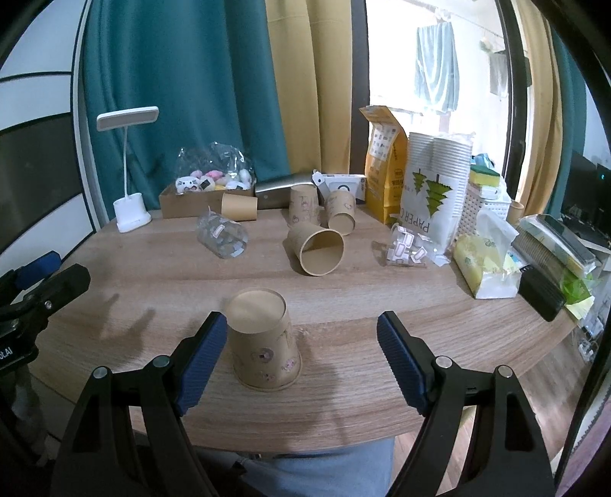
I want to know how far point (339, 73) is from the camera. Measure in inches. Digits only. 17.4
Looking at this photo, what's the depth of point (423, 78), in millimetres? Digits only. 1126
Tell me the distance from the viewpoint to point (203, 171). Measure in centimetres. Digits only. 55.8
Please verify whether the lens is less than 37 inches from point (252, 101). yes
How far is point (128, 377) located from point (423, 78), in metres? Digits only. 1.860
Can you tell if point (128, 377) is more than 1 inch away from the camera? yes
